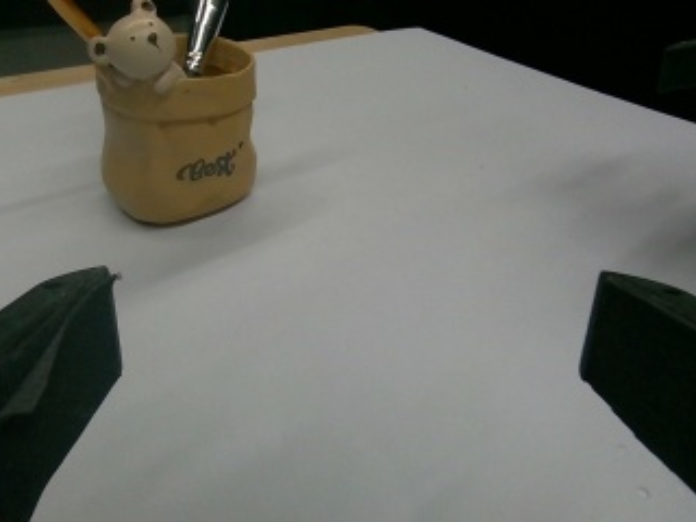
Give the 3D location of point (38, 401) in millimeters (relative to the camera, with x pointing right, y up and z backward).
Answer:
(-42, -19, -60)

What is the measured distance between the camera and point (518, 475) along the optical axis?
17.1 cm

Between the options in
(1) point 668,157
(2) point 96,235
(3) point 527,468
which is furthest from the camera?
(1) point 668,157

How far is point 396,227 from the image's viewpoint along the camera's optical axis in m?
0.276

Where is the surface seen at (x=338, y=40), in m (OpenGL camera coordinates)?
(-0.012, 0.256, -0.548)

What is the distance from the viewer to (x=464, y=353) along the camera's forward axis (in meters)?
0.210

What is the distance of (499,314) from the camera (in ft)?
0.763

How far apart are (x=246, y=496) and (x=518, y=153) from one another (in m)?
0.319

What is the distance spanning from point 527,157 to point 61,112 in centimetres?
34.8

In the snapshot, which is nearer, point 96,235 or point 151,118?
point 151,118

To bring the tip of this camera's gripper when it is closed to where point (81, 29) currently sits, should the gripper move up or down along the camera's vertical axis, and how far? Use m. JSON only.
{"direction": "up", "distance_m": 0.101}

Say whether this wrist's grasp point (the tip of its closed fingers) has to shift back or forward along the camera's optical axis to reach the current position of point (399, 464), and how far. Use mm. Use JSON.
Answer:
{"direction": "forward", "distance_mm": 52}

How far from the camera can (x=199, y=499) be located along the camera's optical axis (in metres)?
0.145

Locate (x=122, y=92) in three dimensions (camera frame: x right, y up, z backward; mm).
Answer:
(-100, 75, -200)

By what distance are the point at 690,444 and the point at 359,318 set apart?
5.86 inches

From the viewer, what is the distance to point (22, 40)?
1352 millimetres

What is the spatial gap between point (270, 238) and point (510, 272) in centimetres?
12.8

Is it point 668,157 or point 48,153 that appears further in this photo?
point 668,157

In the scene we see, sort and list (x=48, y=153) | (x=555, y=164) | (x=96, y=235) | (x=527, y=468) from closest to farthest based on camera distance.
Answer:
(x=527, y=468) < (x=96, y=235) < (x=48, y=153) < (x=555, y=164)

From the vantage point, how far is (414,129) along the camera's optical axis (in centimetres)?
38.3

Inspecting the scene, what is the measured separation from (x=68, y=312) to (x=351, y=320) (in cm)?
15.3

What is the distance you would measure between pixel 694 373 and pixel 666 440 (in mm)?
12

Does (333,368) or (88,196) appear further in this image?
(88,196)

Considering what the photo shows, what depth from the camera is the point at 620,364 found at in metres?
0.085

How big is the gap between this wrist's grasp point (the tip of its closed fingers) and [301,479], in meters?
0.078

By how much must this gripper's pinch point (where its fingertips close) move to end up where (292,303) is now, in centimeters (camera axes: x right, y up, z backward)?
(-2.4, -1.2, -10.3)

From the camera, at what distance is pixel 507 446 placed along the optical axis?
179 millimetres
